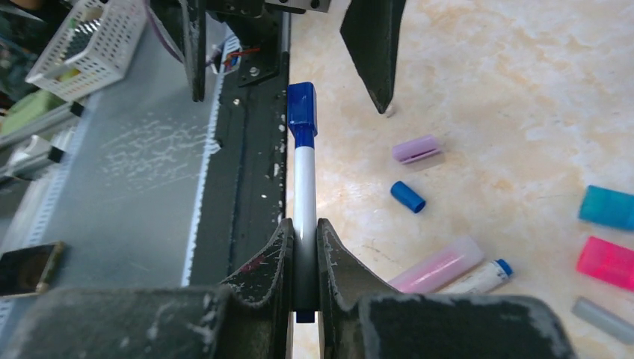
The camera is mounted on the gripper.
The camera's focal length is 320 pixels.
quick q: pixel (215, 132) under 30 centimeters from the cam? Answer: Nope
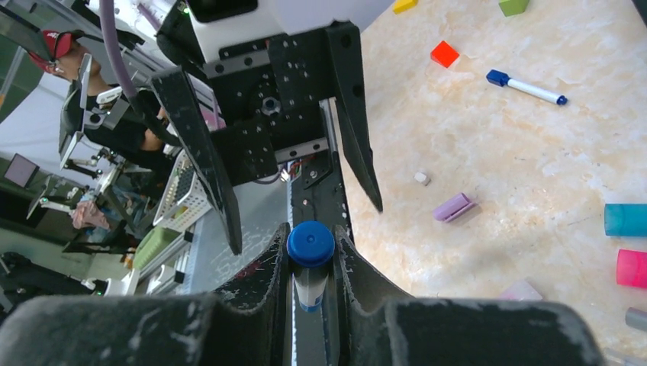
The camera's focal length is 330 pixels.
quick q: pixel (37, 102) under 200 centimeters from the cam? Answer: Nope
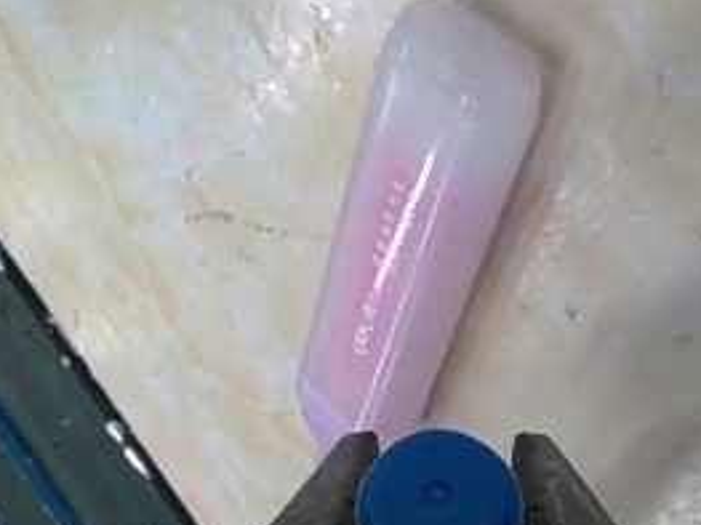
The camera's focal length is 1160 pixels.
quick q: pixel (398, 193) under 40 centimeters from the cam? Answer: Yep
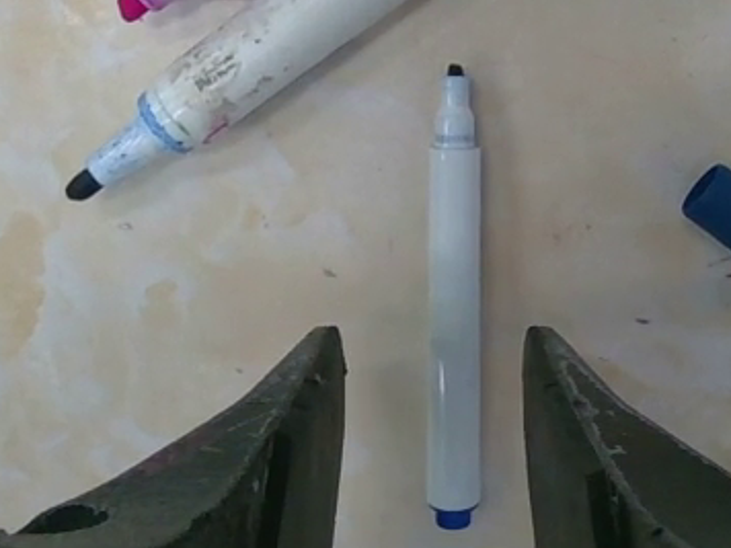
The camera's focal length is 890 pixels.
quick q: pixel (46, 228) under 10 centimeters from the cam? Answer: Nope
